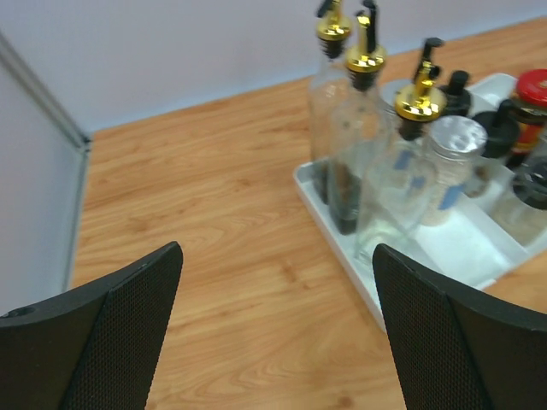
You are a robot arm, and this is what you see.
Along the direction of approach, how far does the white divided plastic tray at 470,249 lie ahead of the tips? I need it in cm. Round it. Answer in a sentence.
Moving straight along its axis, the tool tip reaches the level of the white divided plastic tray at 470,249 after 16 centimetres.
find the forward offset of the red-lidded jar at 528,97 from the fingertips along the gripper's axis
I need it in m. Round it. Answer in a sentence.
Along the tool axis, the red-lidded jar at 528,97 sits beyond the tool tip by 0.28 metres.
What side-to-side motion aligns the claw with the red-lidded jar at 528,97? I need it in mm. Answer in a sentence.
The side-to-side move that centers the gripper on the red-lidded jar at 528,97 is 303 millimetres right.
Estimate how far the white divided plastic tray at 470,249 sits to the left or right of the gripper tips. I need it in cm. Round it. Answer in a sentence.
Measured left/right from the fingertips, the white divided plastic tray at 470,249 sits 25 centimetres right.
